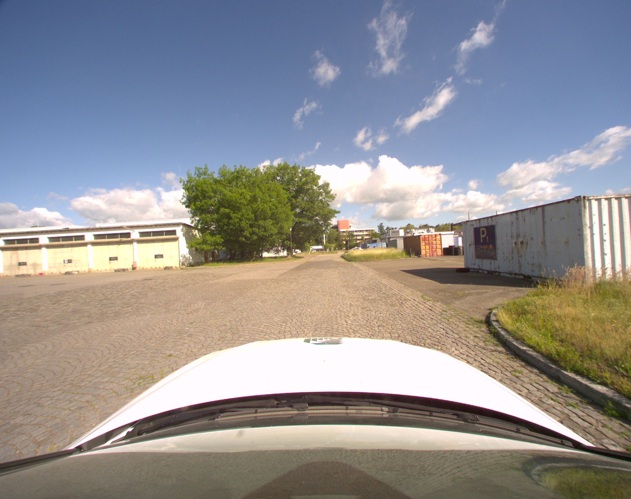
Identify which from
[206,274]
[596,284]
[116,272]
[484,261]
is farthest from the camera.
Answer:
[116,272]

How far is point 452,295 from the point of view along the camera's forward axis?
692cm

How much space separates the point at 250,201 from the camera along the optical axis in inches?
1151

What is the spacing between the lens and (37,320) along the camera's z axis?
21.0 feet

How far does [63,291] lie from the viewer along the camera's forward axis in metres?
12.7

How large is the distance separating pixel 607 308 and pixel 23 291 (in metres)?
24.6

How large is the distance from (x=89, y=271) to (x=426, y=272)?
39.4 meters

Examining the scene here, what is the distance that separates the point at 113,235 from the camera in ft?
99.2

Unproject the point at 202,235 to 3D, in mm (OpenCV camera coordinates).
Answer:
(-14714, -1502, 29615)

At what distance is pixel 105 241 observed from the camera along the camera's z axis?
29761 mm

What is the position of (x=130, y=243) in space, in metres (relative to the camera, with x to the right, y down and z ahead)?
(-24.15, -0.63, 30.11)

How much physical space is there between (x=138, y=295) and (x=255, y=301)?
19.7 ft

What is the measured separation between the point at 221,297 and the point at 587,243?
11.2m

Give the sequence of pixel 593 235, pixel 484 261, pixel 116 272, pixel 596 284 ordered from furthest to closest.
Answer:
pixel 116 272 → pixel 484 261 → pixel 593 235 → pixel 596 284

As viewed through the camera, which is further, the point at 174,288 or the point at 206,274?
the point at 206,274

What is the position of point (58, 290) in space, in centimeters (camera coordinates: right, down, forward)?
(-1460, 235, 1319)

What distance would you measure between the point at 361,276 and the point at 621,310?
9691 millimetres

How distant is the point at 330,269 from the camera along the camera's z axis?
1795 centimetres

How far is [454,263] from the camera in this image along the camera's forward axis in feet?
56.7

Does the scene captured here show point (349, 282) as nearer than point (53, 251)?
Yes

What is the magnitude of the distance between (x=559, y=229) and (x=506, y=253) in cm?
249

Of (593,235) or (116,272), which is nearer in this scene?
(593,235)

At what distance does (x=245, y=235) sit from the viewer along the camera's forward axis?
93.5ft
